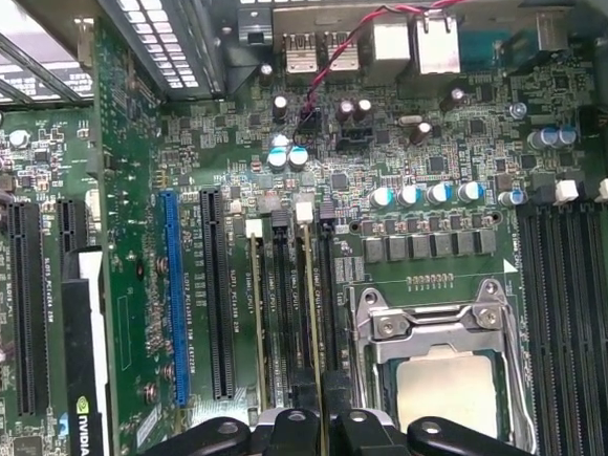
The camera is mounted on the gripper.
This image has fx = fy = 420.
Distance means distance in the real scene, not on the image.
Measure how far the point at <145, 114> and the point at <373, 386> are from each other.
About 14.8 centimeters
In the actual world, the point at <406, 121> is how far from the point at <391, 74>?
About 2.2 centimeters
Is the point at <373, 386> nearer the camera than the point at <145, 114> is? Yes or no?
No
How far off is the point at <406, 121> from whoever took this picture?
About 19.1 centimeters
